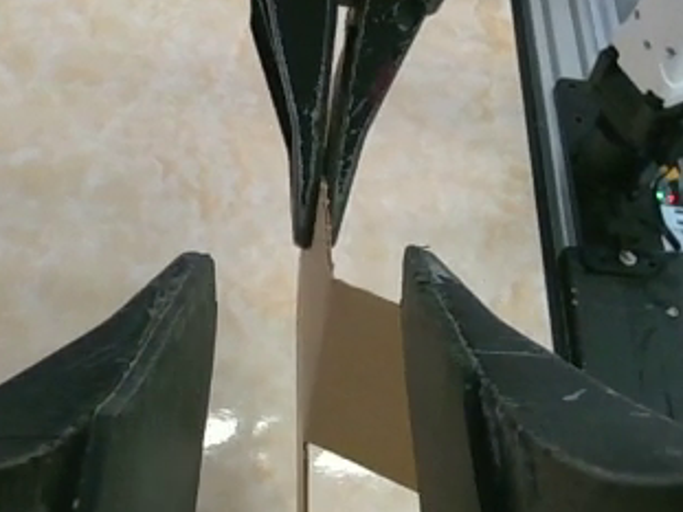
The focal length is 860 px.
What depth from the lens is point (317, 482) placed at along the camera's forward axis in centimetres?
57.0

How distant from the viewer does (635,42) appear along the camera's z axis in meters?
0.592

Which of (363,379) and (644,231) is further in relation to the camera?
(644,231)

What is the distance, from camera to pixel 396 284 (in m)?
0.653

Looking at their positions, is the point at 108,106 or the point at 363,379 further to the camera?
the point at 108,106

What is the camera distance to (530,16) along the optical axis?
32.67 inches

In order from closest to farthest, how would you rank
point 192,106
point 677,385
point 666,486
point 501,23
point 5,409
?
point 666,486, point 5,409, point 677,385, point 192,106, point 501,23

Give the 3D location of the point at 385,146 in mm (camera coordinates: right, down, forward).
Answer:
(36, -93, 717)

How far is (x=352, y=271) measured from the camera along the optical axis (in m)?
0.651

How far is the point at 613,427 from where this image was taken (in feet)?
0.256

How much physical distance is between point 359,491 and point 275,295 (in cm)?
14.7

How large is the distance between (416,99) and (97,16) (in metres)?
0.290

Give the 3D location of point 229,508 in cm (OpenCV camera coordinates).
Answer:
(-7.1, 15.6, 55.0)

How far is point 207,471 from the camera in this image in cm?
55.8

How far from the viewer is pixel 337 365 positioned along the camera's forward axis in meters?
0.211

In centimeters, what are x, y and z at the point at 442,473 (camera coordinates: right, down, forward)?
(1.2, 2.5, 10.4)

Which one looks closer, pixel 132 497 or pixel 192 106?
pixel 132 497

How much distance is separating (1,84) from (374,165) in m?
0.312

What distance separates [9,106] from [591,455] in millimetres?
675

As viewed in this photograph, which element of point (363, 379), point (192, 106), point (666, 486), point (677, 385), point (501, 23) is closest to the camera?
point (666, 486)

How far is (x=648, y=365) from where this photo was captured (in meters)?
0.654

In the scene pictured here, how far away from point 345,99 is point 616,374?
0.481 meters

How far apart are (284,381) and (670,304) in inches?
12.11
